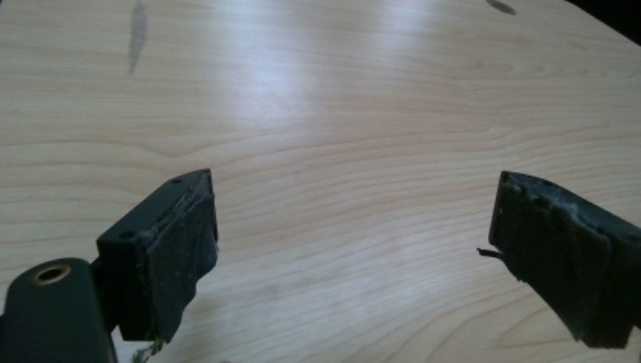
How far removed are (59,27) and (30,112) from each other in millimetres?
77

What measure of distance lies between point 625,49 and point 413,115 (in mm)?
511

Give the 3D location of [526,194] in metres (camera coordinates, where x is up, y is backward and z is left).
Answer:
(-0.003, -0.081, -0.051)

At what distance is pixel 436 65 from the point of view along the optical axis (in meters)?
0.30

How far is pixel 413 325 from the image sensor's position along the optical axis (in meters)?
0.13

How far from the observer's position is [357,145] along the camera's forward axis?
0.20 m

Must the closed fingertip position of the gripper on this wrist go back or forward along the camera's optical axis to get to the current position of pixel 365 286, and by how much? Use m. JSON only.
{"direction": "forward", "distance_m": 0.026}

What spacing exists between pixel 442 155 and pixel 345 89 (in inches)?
3.14

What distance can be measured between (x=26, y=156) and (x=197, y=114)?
75mm

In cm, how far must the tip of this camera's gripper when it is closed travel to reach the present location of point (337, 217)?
4.7

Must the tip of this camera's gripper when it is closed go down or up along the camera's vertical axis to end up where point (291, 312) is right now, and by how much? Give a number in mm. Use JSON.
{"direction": "down", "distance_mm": 42}

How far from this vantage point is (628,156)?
10.95 inches

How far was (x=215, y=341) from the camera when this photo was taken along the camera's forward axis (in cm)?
11.2

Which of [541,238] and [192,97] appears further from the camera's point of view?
[192,97]

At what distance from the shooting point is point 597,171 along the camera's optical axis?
24.9cm

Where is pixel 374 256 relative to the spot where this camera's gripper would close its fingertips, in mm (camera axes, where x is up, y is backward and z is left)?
(-27, -37, -15)

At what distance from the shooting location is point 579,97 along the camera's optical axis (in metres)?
0.33

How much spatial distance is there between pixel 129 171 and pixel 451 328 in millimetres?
155

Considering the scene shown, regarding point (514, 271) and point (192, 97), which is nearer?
point (514, 271)

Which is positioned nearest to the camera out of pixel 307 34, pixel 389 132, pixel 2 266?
pixel 2 266

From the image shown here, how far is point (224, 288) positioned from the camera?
0.408ft

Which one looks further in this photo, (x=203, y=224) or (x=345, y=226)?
(x=345, y=226)

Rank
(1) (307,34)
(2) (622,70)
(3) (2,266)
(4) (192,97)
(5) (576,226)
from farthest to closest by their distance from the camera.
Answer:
1. (2) (622,70)
2. (1) (307,34)
3. (4) (192,97)
4. (3) (2,266)
5. (5) (576,226)

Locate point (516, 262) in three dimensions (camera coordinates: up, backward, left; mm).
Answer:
(-21, -86, -52)

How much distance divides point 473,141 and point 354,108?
0.293 ft

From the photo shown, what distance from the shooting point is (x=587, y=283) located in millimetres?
66

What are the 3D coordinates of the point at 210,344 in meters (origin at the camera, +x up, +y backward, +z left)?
(-0.055, -0.111, 0.037)
